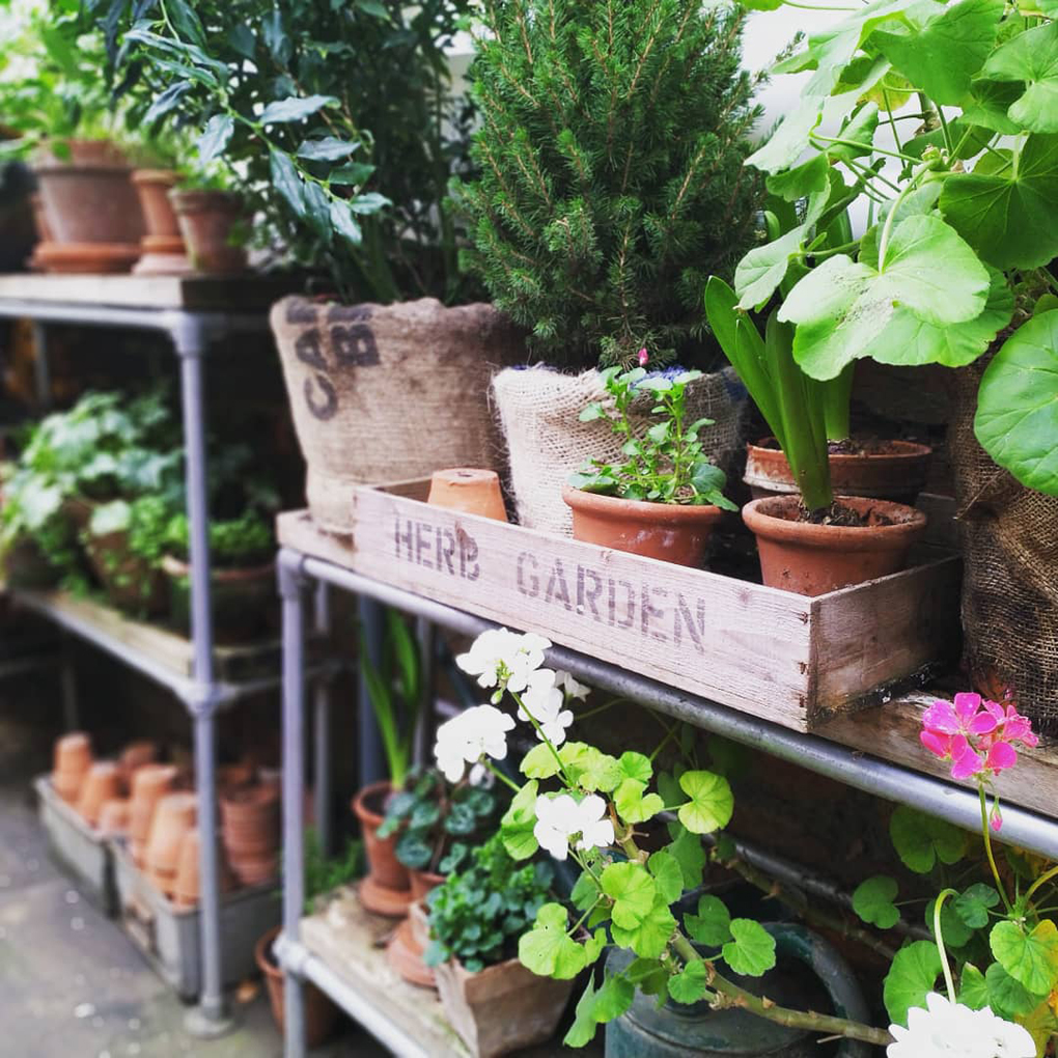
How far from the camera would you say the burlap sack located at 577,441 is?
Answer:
51.5 inches from the camera.
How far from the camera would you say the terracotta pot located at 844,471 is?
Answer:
49.0 inches from the camera.
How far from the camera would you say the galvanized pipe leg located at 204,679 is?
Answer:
79.0 inches from the camera.
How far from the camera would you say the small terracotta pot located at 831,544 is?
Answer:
44.4 inches from the camera.
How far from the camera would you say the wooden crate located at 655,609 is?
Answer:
46.7 inches from the camera.
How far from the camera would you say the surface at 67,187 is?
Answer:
88.2 inches from the camera.
